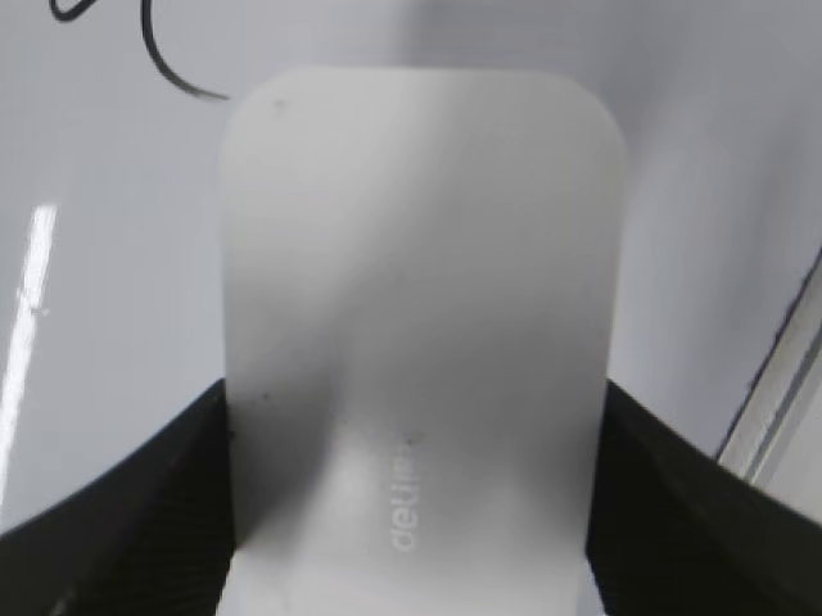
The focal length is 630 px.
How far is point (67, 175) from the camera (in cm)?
22.3
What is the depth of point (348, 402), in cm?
9.8
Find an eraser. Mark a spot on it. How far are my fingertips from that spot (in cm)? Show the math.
Where the fingertips would meet: pixel (407, 416), depth ≈ 12.1 cm
Eraser: pixel (418, 284), depth ≈ 9.5 cm
Forward = object depth - fingertip depth = 9.5 - 12.1 = -2.6 cm
Right of the fingertips ≈ 0.2 cm
Down from the fingertips ≈ -2.5 cm
Total distance = √(forward² + right² + down²) = √((-2.6)² + 0.2² + (-2.5)²) = 3.6 cm
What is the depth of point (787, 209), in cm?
20.3
